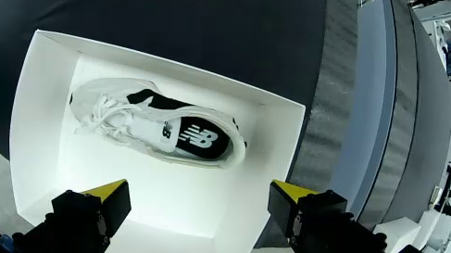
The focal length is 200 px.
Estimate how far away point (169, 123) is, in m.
0.259
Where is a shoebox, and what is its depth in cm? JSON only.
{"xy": [194, 222], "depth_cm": 34.9}
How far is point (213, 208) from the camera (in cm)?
35.1
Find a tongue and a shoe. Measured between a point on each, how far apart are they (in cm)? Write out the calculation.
Tongue: pixel (159, 134), depth: about 25.8 cm
Shoe: pixel (126, 111), depth: about 25.7 cm
Difference across the image: about 5.7 cm
Depth difference = 25.8 - 25.7 = 0.1 cm
Straight-line distance = sqrt(difference across the image^2 + depth difference^2) = sqrt(5.7^2 + 0.1^2) = 5.7 cm
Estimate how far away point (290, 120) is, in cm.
23.4
